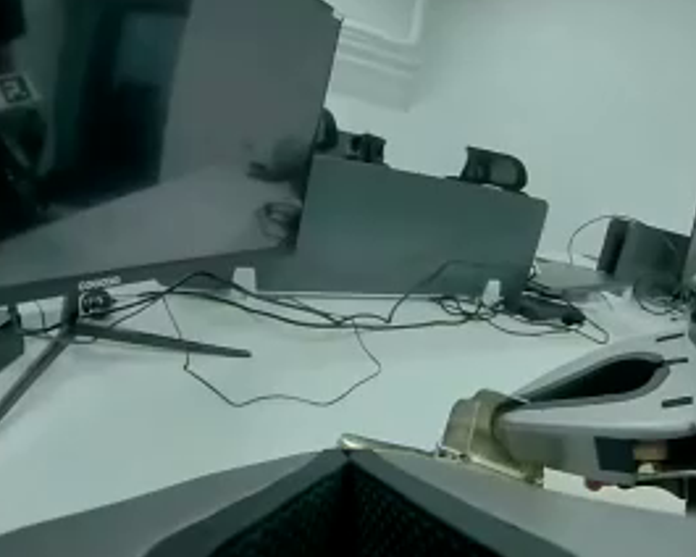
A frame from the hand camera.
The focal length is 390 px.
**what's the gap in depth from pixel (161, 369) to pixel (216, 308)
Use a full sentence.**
Behind pixel (161, 369), at a greater camera distance, sits pixel (216, 308), by 0.18 m.

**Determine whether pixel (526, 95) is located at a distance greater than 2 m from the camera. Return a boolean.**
True

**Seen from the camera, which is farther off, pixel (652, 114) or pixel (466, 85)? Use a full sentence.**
Between pixel (652, 114) and pixel (466, 85), the greater distance from the camera belongs to pixel (466, 85).

